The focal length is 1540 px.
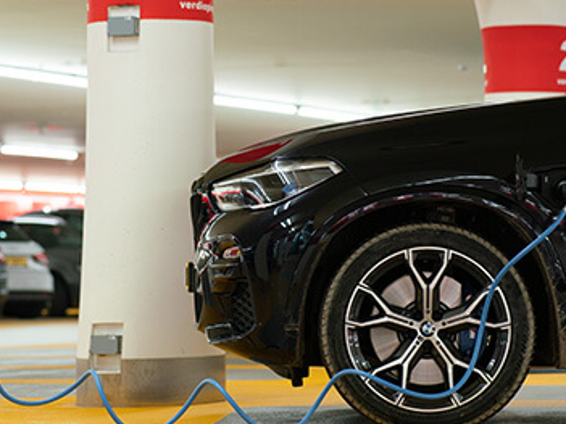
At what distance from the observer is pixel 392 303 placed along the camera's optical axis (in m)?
5.70

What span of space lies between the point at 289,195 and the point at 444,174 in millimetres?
591

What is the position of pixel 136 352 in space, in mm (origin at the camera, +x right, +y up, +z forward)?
(-705, -674, 7382)

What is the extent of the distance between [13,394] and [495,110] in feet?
11.3

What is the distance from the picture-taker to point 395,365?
5.65 metres

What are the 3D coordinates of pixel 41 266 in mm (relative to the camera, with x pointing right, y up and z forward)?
(-3098, -703, 19612)

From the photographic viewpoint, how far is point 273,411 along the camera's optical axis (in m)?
6.75

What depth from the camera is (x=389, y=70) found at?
26.9 meters

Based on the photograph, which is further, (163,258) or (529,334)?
(163,258)

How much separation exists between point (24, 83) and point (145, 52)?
20058 mm

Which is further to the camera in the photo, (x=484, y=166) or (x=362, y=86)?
(x=362, y=86)

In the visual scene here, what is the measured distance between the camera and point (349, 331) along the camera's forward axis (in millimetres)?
5699

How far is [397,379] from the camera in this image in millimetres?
5663

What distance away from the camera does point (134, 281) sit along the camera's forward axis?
7.44m

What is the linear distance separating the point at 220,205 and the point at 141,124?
145 centimetres

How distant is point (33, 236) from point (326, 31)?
511cm

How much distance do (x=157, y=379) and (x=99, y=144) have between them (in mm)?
1181

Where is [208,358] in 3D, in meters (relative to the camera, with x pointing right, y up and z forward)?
(-0.37, -0.73, 7.63)

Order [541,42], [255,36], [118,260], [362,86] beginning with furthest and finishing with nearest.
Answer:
[362,86] > [255,36] > [541,42] > [118,260]

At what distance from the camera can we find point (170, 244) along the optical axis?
7.49m

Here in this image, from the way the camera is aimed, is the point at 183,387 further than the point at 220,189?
Yes

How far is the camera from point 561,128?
571 cm

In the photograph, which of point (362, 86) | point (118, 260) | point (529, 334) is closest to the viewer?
point (529, 334)
